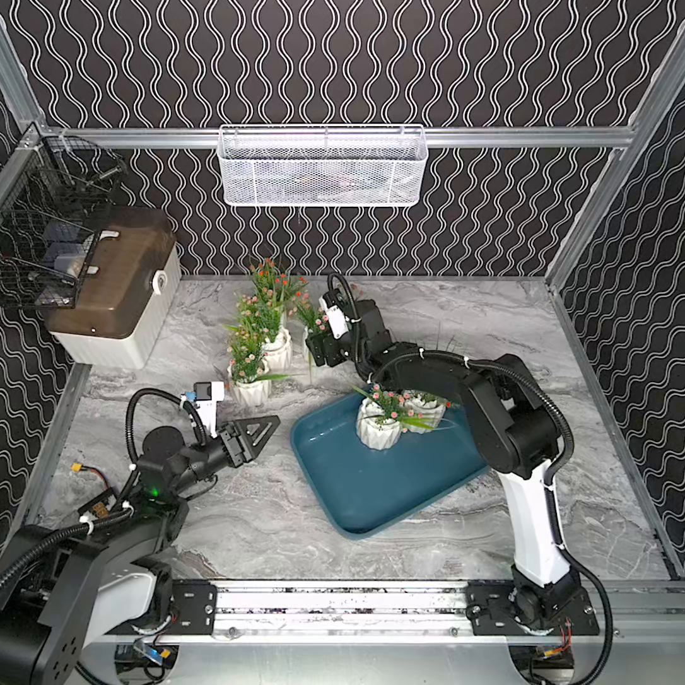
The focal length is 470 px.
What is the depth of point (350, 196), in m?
0.919
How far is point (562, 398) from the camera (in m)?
1.006
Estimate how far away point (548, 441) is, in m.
0.584
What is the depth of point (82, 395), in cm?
101.7
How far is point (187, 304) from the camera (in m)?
1.170
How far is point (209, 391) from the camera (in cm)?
76.3
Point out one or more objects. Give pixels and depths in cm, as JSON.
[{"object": "brown storage box lid", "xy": [139, 240], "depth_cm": 101.1}]
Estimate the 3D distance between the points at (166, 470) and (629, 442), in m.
0.933
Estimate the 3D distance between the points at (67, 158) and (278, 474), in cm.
78.6
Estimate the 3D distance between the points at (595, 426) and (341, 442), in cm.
52.6
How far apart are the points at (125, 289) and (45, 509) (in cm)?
43.4
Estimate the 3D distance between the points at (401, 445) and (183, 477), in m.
0.440
